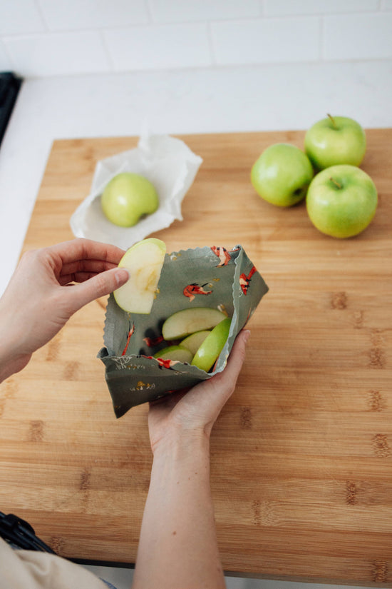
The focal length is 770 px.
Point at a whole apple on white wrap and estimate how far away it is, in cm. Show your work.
Position in the image: (128, 199)
Edges: (102, 210), (154, 187)
Span in the image = √((154 − 102)² + (210 − 187)²) = 57 px
Actual span ≈ 6.5 cm
Distance from the camera = focal length × actual span / span in the image = 770 × 6.5 / 57 = 87.8 cm
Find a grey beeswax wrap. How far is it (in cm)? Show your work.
Position in the image: (172, 297)
Edges: (109, 390), (244, 251)
Span in the image = √((244 − 109)² + (390 − 251)²) = 194 px
Actual span ≈ 18.0 cm
Distance from the camera = focal length × actual span / span in the image = 770 × 18.0 / 194 = 71.4 cm
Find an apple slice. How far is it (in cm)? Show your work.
Position in the image: (141, 275)
Edges: (130, 312), (152, 237)
Span in the image = √((152 − 130)² + (312 − 237)²) = 78 px
Actual span ≈ 7.2 cm
Distance from the camera = focal length × actual span / span in the image = 770 × 7.2 / 78 = 71.1 cm
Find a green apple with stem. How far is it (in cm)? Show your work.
Position in the image: (341, 200)
Edges: (327, 234), (356, 166)
Span in the image = √((356 − 327)² + (234 − 166)²) = 74 px
Actual span ≈ 7.8 cm
Distance from the camera = focal length × actual span / span in the image = 770 × 7.8 / 74 = 81.2 cm
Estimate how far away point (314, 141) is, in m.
0.87
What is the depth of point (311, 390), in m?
0.76
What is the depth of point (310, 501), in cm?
70.5
